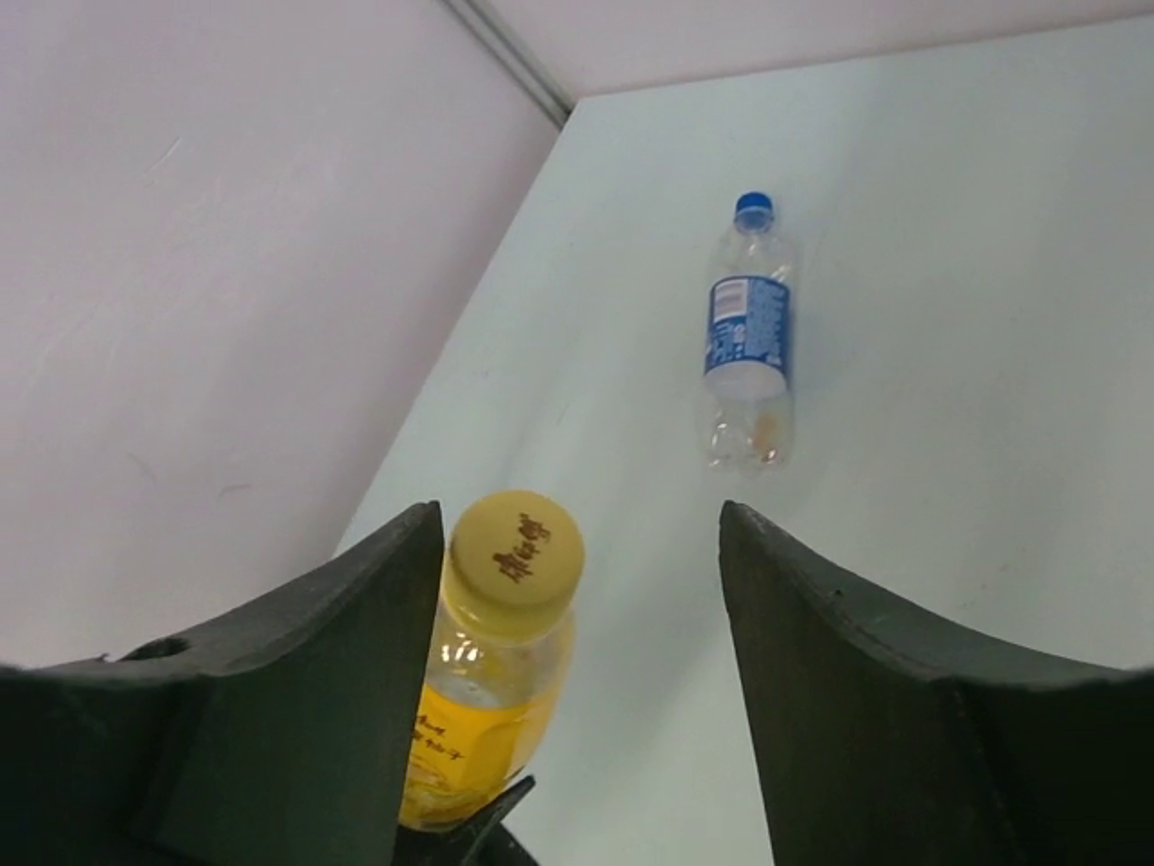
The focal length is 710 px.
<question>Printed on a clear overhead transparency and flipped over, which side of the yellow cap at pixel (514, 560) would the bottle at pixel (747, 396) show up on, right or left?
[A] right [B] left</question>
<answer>B</answer>
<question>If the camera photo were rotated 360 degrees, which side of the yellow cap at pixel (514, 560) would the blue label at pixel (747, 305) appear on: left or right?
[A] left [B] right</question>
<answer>B</answer>
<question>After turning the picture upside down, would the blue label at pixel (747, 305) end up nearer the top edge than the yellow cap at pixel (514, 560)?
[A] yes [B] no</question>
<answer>B</answer>
